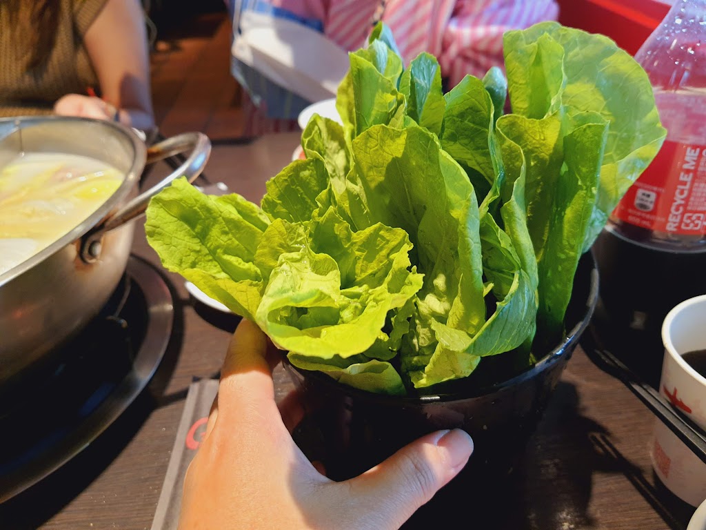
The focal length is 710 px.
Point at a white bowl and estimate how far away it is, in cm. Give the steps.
Location: (320, 111)
Endpoints: (296, 119), (335, 107)
Size in the image = sqrt((335 - 296)^2 + (119 - 107)^2) = 41 px
Actual size: about 4.1 cm
Distance from the camera = focal length * actual size / size in the image = 710 * 4.1 / 41 = 71.0 cm
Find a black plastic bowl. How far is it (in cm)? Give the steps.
Location: (409, 418)
Endpoints: (303, 450), (585, 327)
Size in the image = sqrt((585 - 303)^2 + (450 - 327)^2) = 308 px
Actual size: about 14.2 cm
Distance from the camera = focal length * actual size / size in the image = 710 * 14.2 / 308 = 32.7 cm
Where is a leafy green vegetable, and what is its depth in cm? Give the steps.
Location: (429, 213)
Endpoints: (227, 305), (654, 108)
Size in the image = sqrt((654 - 227)^2 + (305 - 108)^2) = 470 px
Actual size: about 20.9 cm
Distance from the camera = focal length * actual size / size in the image = 710 * 20.9 / 470 = 31.6 cm
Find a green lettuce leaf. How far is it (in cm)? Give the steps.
Location: (584, 94)
Endpoints: (535, 26), (639, 174)
Size in the image = sqrt((639 - 535)^2 + (174 - 26)^2) = 181 px
Actual size: about 8.6 cm
Distance from the camera = focal length * actual size / size in the image = 710 * 8.6 / 181 = 33.7 cm
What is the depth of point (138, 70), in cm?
102.2
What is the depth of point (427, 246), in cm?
31.7
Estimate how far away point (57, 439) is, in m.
0.430
